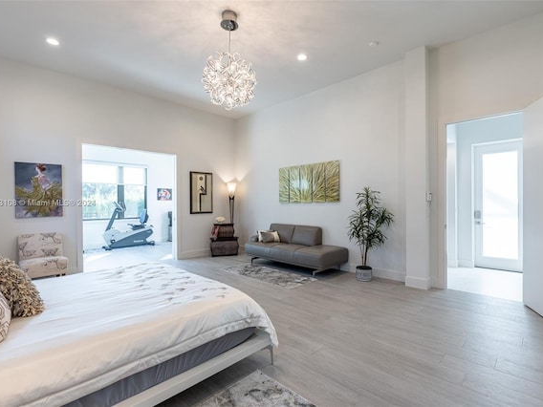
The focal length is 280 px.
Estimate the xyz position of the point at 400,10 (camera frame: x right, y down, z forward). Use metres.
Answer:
(1.51, -2.28, 3.20)

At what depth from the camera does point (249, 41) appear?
3.84 meters

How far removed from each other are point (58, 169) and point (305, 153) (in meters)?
4.58

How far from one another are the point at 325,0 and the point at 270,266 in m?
4.45

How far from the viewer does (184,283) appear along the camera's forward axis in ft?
8.07

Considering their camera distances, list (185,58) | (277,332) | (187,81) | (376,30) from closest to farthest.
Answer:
(277,332), (376,30), (185,58), (187,81)

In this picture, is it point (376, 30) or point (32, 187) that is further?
point (32, 187)

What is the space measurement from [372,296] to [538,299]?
5.84ft

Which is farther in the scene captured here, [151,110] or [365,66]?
[151,110]

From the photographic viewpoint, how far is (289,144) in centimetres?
621

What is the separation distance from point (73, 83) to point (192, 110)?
2346mm

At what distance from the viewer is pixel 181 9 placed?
10.5 feet

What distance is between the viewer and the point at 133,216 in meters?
9.52

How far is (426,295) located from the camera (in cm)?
374

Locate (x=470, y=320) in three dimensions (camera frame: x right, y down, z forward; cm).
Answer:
(216, 127, 292)

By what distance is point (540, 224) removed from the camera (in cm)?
297

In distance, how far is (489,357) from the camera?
222cm

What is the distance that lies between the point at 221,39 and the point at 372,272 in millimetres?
4316

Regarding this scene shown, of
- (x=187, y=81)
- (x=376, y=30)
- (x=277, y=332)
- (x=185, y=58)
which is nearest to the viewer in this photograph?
(x=277, y=332)

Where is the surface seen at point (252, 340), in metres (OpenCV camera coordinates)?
(-0.14, 1.06, 2.14)

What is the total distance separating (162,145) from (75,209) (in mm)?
2129

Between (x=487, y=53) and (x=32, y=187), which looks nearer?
(x=487, y=53)

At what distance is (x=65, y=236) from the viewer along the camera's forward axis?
5.01 meters
